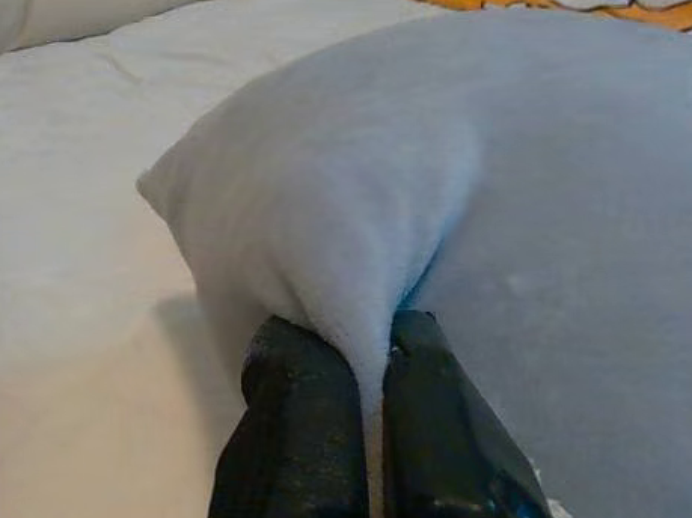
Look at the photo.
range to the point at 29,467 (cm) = 32.0
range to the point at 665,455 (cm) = 8.6
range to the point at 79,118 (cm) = 67.6
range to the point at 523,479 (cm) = 6.5
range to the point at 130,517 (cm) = 29.4
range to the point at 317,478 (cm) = 6.0
